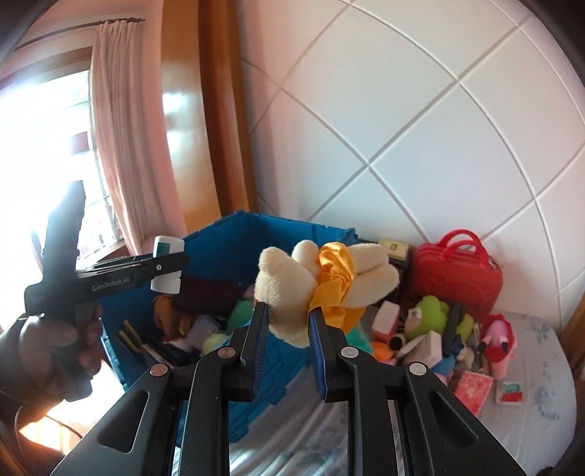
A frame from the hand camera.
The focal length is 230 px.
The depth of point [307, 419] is 404 millimeters.
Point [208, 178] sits 827 millimeters from the camera.
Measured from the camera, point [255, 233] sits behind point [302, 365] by 336 millimeters.
